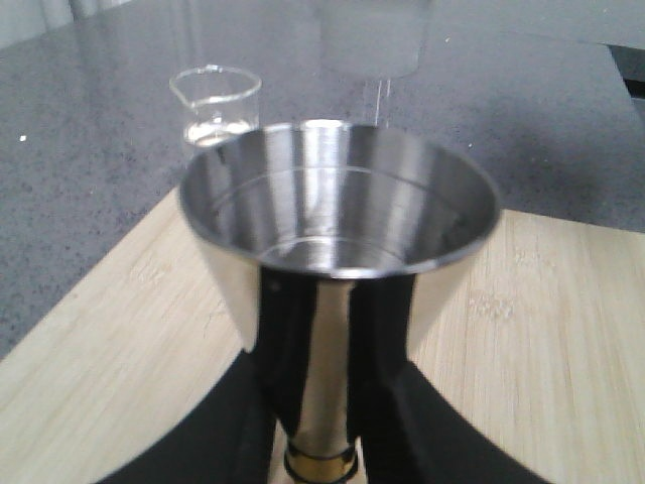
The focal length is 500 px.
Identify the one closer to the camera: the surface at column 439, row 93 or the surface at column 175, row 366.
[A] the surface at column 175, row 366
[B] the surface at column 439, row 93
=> [A]
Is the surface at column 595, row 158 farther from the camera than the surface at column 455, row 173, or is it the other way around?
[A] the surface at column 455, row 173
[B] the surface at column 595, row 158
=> [B]
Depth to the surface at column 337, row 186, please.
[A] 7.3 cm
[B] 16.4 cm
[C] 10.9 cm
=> [C]
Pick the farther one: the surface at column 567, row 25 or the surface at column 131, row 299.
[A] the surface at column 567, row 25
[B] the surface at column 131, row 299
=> [A]
